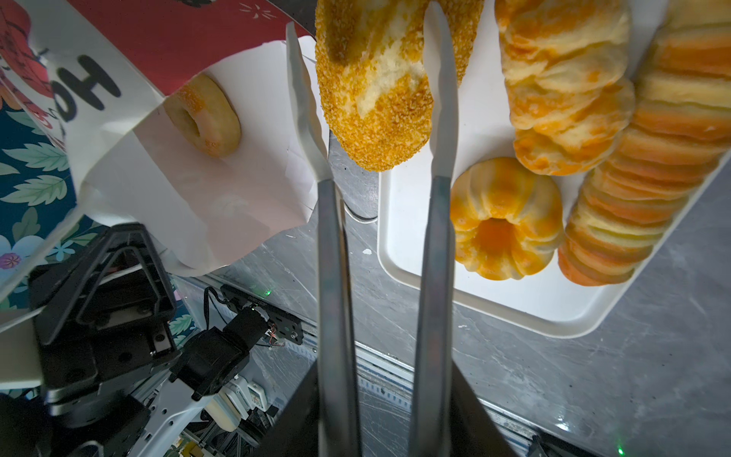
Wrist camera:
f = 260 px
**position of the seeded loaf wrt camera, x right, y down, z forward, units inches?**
(-0.3, -2.5, 6.4)

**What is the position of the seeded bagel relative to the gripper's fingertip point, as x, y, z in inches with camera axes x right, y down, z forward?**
(-7.6, -6.2, 7.1)

